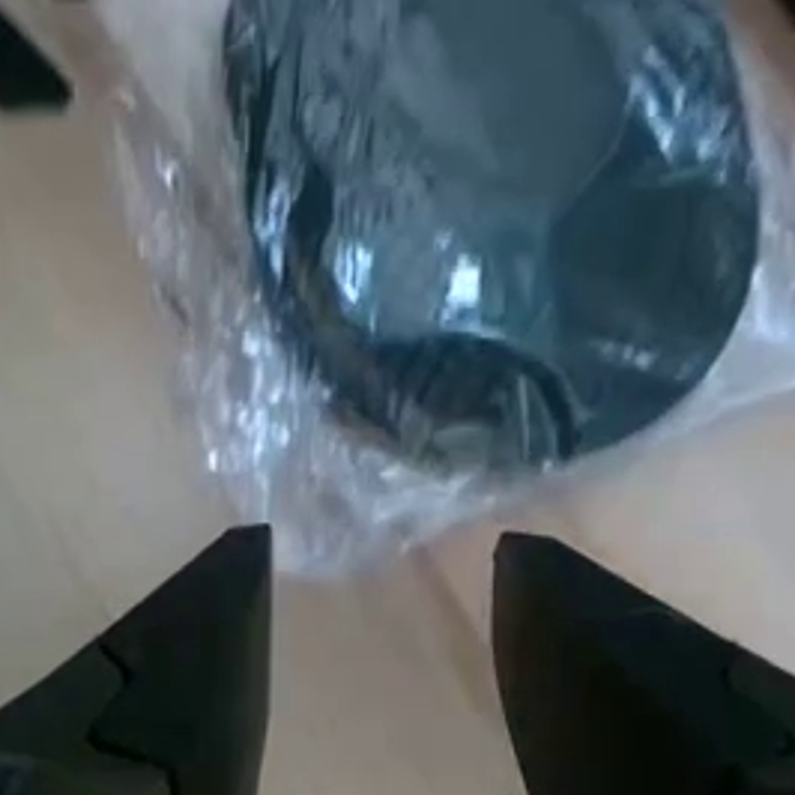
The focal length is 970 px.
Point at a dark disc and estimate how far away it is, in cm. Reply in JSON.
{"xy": [485, 88], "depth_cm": 14.1}
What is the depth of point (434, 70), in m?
0.14
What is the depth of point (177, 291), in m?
0.14
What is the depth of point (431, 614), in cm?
13.8
